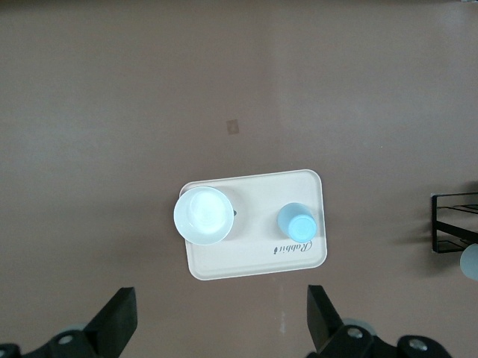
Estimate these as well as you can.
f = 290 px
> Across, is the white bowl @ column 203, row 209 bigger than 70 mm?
yes
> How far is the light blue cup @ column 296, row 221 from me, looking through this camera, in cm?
54.6 cm
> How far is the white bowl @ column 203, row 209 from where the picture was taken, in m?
0.612 m
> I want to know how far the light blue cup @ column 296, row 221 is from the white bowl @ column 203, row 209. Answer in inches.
7.7 in
